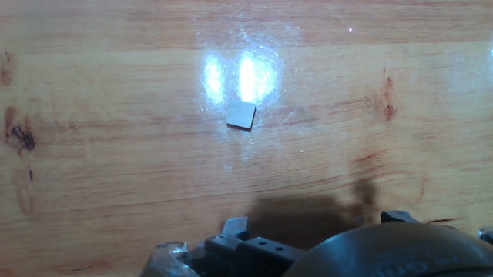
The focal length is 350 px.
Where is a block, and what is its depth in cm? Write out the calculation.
Position in the image: (240, 115)
Opposite edges: (228, 111), (253, 117)
Span in the image = sqrt((253 - 228)^2 + (117 - 111)^2) = 26 px
True span: about 2.9 cm
Distance = focal length * true span / span in the image = 350 * 2.9 / 26 = 39.0 cm
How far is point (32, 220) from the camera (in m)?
0.431
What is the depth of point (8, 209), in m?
0.430
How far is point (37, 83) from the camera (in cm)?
42.6
